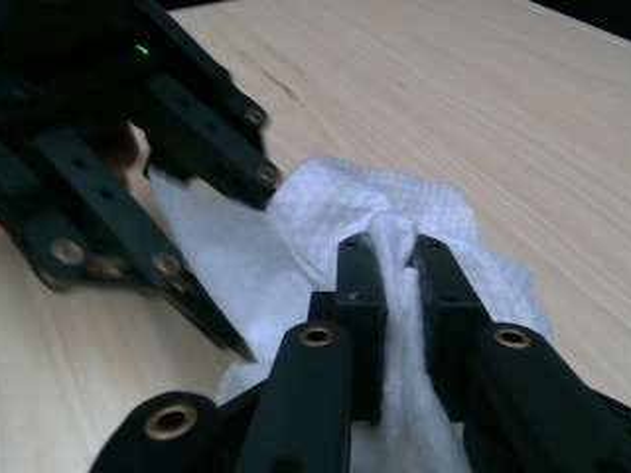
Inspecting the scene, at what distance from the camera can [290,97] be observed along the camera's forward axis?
31.4cm

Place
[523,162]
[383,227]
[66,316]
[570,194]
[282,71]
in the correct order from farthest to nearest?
1. [282,71]
2. [523,162]
3. [570,194]
4. [66,316]
5. [383,227]

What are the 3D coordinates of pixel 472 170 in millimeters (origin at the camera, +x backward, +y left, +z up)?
(-256, -96, 41)

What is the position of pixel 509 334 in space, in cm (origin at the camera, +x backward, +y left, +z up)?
(-6.7, -3.1, -1.6)

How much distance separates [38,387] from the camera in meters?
0.168

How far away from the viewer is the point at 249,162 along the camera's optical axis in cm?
14.2

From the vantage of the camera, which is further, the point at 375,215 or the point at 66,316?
the point at 66,316

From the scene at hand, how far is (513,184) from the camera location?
24.8 centimetres

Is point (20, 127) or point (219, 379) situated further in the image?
point (219, 379)

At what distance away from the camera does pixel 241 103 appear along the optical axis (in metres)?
0.150

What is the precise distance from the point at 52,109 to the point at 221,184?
2.07 inches

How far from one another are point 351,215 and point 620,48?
1.404 feet

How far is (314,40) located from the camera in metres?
0.385

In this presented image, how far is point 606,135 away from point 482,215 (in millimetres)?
138

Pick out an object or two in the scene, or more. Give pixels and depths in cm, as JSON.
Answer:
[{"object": "wipe", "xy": [324, 207], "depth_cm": 11.9}]

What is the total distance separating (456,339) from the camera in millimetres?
74

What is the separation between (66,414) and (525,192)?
0.806 feet

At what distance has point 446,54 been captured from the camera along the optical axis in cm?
36.8
